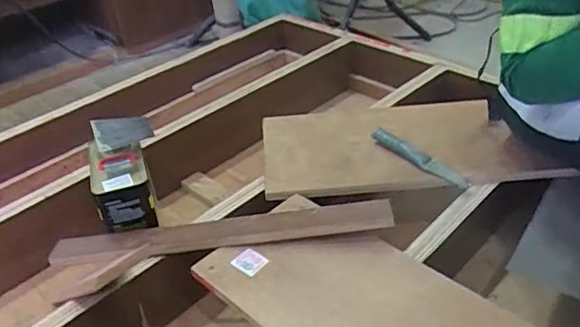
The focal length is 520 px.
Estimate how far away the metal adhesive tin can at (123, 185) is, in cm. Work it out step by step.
Edge pixels: (93, 139), (109, 232)
True size ≈ 16.0 cm
Size in pixels = sqrt((109 - 93)^2 + (232 - 139)^2) = 94 px
Distance from the camera = focal length * true size / size in pixels = 520 * 16.0 / 94 = 88.5 cm
